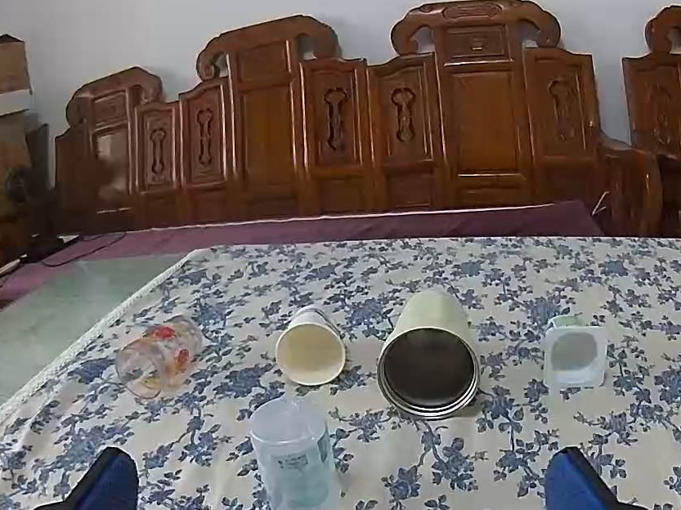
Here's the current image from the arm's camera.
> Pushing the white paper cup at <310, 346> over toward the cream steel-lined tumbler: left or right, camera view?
right
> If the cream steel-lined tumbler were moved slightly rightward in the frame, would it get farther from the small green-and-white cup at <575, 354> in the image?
no
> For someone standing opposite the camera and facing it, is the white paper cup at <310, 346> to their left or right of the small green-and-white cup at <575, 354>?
right
